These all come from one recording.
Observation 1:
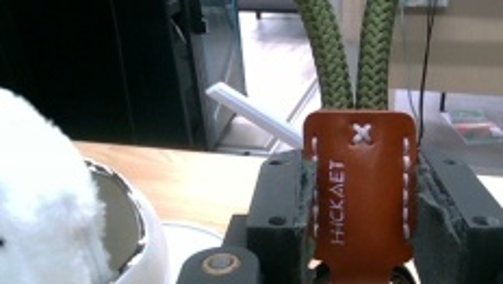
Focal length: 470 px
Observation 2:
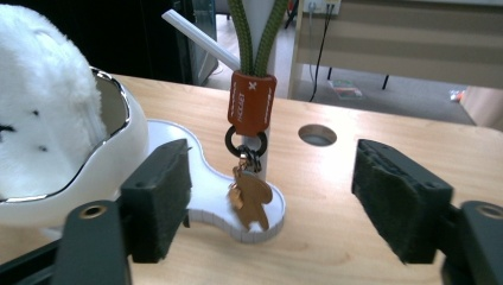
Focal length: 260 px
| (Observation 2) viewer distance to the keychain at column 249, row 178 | 17.4 centimeters |
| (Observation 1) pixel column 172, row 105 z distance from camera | 150.8 centimeters |
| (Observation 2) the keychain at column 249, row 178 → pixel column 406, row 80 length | 237.5 centimeters |
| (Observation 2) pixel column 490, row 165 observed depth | 29.8 centimeters |
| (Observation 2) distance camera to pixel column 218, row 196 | 23.3 centimeters |
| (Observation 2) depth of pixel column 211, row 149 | 31.0 centimeters |
